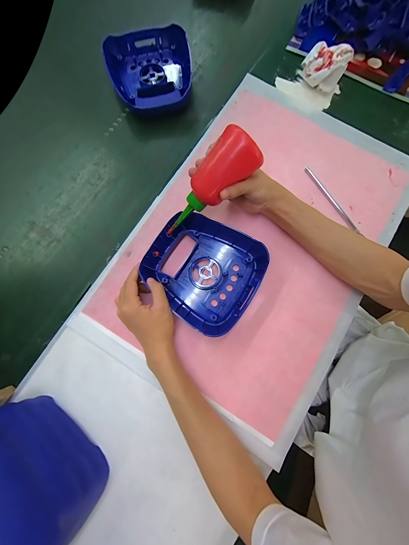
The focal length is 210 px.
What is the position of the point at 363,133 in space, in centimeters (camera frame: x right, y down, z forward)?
(31.1, -27.2, 41.5)

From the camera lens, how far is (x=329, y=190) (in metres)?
0.405

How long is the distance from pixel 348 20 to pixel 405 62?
0.145 metres

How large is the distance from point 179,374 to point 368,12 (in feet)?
2.452

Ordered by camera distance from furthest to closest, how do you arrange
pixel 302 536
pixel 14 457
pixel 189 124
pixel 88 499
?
pixel 189 124 > pixel 88 499 > pixel 14 457 > pixel 302 536

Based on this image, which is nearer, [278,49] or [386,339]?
[386,339]

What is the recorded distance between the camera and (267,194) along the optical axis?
1.061 feet

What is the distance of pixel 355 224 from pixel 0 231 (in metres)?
0.935

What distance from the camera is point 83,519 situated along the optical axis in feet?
0.871

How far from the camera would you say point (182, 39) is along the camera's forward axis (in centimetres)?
42.9

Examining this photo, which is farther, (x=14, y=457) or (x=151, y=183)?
(x=151, y=183)

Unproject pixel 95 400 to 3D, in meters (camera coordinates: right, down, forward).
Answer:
(-0.171, 0.201, 0.334)

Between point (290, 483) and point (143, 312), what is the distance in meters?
0.698

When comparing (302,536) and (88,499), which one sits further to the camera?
(88,499)

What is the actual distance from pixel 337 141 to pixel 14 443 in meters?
0.692

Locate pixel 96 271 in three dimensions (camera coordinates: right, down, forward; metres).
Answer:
(-0.189, -0.001, 0.373)

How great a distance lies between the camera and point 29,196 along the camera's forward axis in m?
0.404

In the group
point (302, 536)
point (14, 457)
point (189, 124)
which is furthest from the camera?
point (189, 124)

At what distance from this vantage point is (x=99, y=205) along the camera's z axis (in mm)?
401

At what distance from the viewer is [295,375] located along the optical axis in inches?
13.31

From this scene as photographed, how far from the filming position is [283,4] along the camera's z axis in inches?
18.99

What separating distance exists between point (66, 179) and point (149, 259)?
0.804ft

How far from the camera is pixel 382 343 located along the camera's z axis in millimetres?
390
